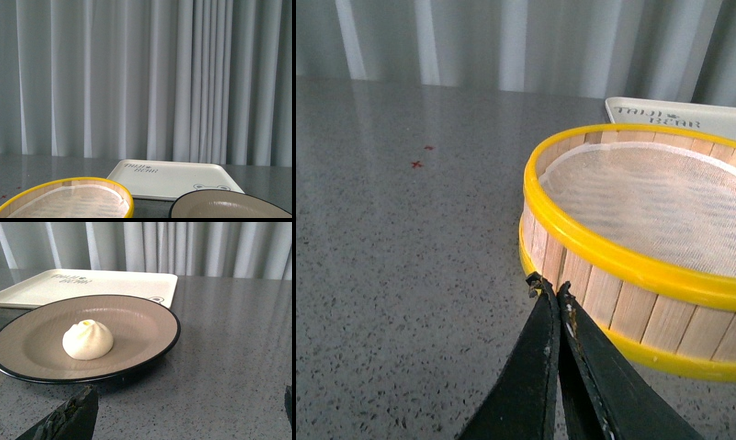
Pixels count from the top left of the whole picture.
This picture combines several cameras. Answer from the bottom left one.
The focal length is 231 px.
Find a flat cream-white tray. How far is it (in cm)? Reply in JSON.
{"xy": [99, 285], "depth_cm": 59.6}
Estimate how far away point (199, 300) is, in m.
0.53
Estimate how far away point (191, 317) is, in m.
0.44
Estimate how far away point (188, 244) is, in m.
0.66
